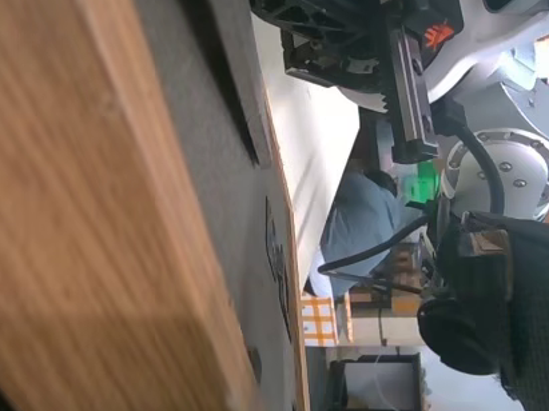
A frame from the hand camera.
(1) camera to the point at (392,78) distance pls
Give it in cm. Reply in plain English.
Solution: Measured from the camera, the point at (392,78) is 15.6 centimeters away.
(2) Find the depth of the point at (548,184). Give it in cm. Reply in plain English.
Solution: From where the picture was taken, the point at (548,184) is about 24.6 centimeters away.
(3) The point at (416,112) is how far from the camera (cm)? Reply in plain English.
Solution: The point at (416,112) lies at roughly 15.3 centimeters from the camera.
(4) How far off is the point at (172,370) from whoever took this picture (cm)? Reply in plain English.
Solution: The point at (172,370) sits 5.5 centimeters from the camera.
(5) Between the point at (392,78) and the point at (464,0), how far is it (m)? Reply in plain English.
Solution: A straight line from the point at (464,0) to the point at (392,78) would be 0.048 meters long.
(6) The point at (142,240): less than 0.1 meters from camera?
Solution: yes
